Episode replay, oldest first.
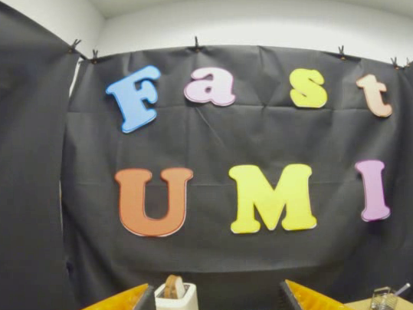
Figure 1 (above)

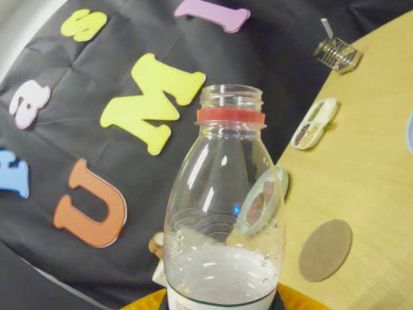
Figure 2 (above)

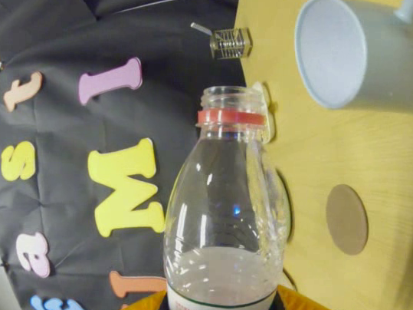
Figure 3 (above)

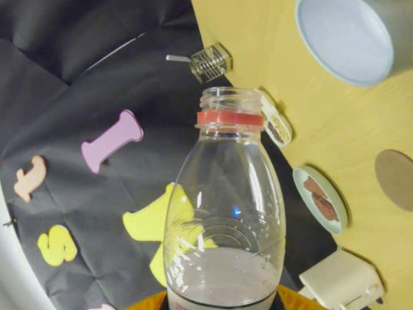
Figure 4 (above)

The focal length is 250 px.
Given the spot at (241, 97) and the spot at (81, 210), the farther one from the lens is the spot at (81, 210).
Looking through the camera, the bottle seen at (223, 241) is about 0.097 m away.
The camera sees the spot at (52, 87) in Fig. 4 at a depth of 1.030 m.
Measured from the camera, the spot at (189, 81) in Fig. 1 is 1.189 m away.
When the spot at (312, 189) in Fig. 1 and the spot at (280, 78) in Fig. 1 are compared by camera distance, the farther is the spot at (280, 78) in Fig. 1.
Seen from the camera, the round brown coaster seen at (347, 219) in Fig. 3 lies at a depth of 0.327 m.
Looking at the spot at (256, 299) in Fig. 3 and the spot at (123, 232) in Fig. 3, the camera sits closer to the spot at (256, 299) in Fig. 3.
